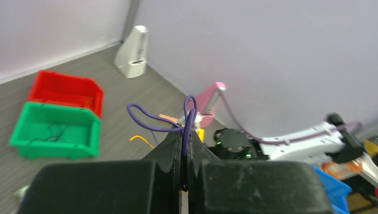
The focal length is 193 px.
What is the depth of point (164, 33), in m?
0.846
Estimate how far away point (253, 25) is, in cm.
68.0
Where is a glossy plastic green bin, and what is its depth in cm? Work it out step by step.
Location: (58, 143)
Endpoints: (53, 156), (57, 105)
Apparent span = √((57 - 53)² + (156 - 105)²) = 51 px
Real span ≈ 13.0 cm
Distance from the camera = focal length · real span / apparent span = 193 · 13.0 / 51 = 49.2 cm
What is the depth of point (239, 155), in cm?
40.9
